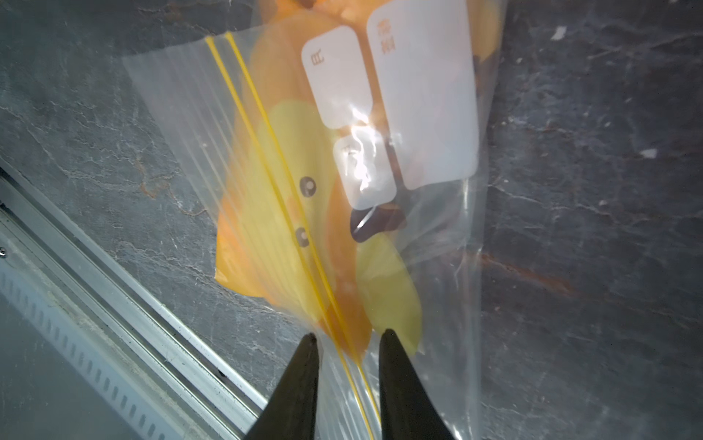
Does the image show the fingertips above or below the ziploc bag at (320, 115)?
below

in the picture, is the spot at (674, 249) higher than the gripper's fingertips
yes

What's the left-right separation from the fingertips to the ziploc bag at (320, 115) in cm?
left: 1.1 centimetres

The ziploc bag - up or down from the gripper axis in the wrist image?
up

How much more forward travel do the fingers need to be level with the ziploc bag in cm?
about 4.4 centimetres

